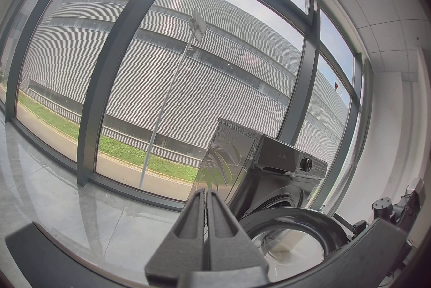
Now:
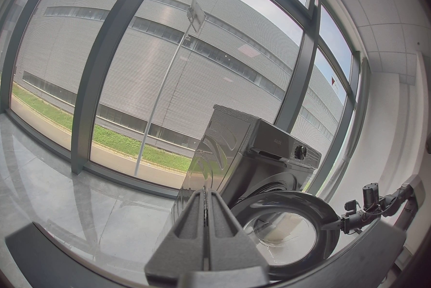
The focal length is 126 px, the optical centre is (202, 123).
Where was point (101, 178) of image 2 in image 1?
[107, 187]
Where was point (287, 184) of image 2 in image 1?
[293, 196]
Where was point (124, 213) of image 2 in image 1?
[130, 222]
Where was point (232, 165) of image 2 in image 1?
[237, 180]
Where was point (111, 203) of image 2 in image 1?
[116, 215]
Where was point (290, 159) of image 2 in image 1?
[296, 172]
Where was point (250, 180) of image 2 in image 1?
[255, 194]
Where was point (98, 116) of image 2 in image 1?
[104, 126]
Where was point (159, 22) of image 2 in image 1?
[162, 33]
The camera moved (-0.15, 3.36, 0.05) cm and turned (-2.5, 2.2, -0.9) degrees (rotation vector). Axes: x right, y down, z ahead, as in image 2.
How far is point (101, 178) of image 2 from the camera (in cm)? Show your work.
In image 1: (107, 187)
Lens distortion: too large to triangulate
Estimated depth ≈ 79.0 cm
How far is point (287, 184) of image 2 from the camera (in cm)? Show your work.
In image 1: (293, 196)
Lens distortion: too large to triangulate
Estimated depth ≈ 50.6 cm
